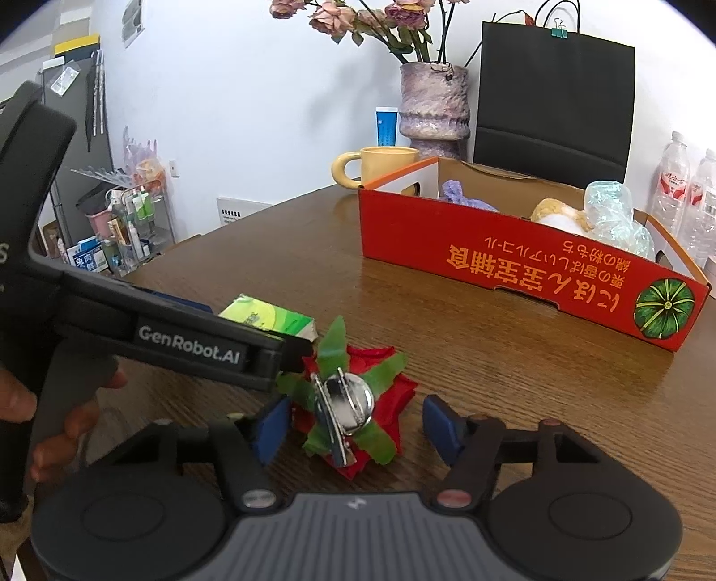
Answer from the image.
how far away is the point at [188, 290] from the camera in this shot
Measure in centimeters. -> ~28.6 cm
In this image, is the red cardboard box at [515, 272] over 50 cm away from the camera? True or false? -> false
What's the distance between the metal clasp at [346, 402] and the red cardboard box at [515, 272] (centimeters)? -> ~19.6 cm
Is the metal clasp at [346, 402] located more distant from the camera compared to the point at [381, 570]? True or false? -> true
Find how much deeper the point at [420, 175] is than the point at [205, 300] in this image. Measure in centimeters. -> ~12.0 cm
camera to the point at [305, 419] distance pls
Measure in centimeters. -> ~14.0 cm
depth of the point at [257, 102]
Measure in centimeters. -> ~82.8 cm
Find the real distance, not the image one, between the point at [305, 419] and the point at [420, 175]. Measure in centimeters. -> ~35.4 cm
